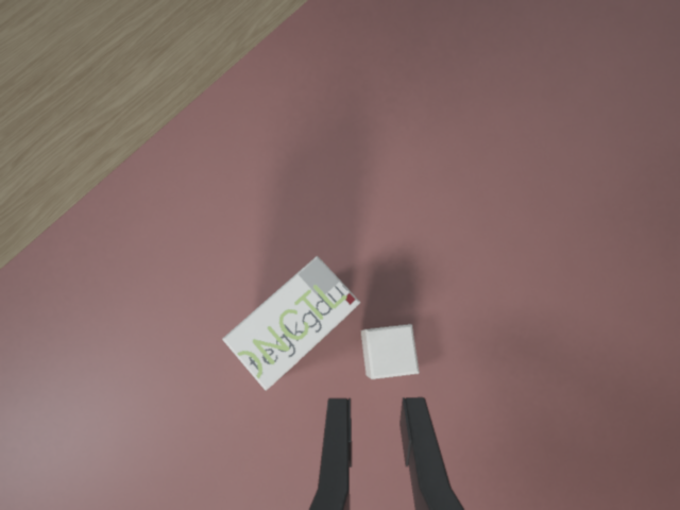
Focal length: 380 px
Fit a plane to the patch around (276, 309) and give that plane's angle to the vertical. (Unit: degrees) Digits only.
90

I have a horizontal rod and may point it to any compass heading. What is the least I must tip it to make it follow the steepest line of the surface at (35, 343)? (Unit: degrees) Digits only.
0

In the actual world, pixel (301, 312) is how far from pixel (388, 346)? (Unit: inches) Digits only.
3

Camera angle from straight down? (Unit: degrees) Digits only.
14

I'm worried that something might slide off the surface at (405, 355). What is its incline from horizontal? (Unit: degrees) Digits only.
0

